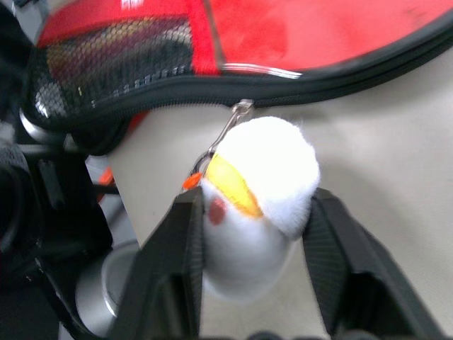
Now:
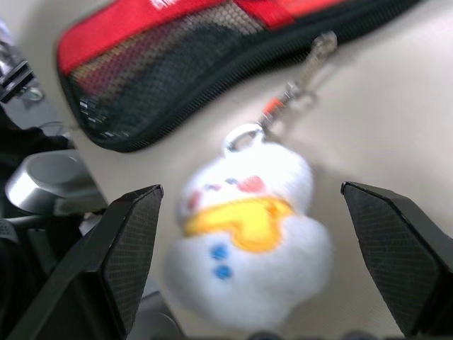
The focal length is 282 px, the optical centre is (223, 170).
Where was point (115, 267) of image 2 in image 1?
on the gripper
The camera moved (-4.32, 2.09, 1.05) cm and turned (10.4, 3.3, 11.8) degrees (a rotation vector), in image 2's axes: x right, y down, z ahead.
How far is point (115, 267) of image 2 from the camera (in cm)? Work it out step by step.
Same point in image 1: it moves with the camera, so can't triangulate
Estimated depth ≈ 6.3 cm
